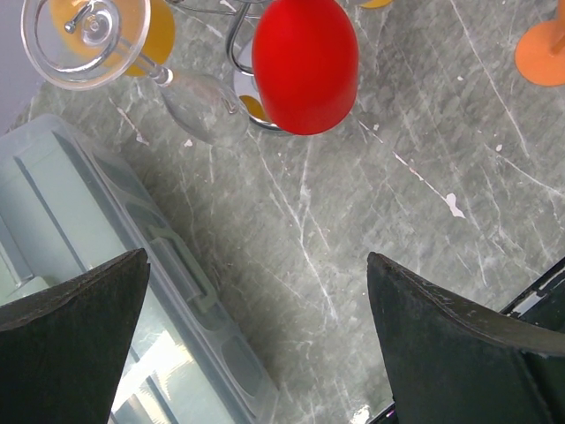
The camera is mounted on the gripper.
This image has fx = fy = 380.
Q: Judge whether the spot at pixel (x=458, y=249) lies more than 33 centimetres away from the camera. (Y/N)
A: Y
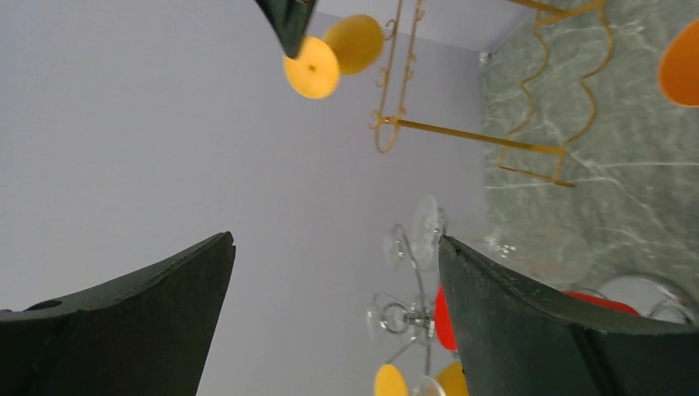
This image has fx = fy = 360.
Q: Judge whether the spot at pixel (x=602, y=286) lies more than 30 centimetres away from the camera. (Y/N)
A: Y
